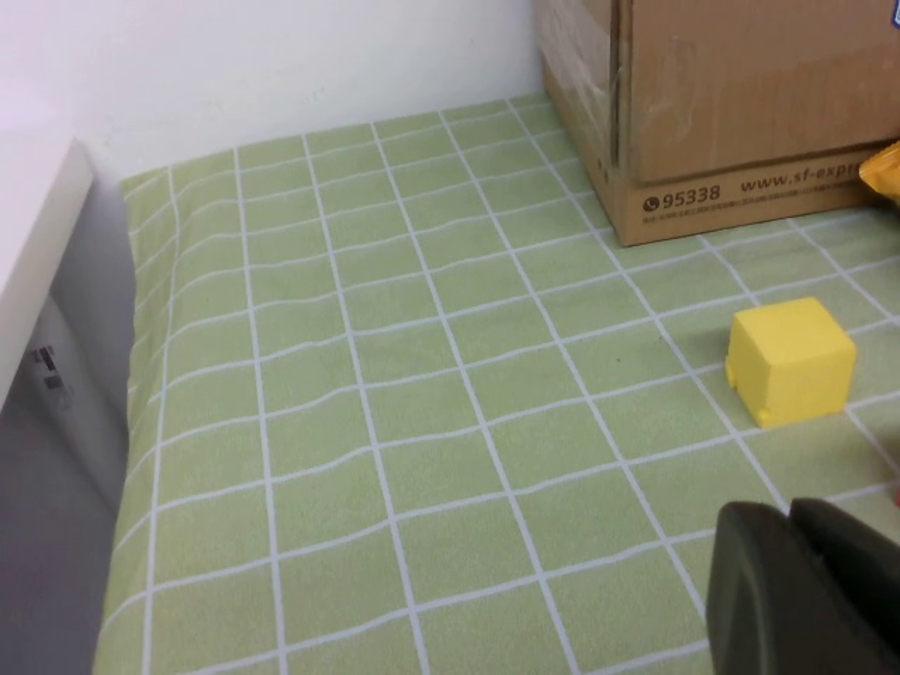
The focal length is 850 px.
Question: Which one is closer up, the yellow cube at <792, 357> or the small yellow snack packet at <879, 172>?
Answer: the yellow cube

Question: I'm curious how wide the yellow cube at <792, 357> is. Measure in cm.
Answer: 5.7 centimeters

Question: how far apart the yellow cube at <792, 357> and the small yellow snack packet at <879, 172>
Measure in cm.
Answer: 15.6 centimeters

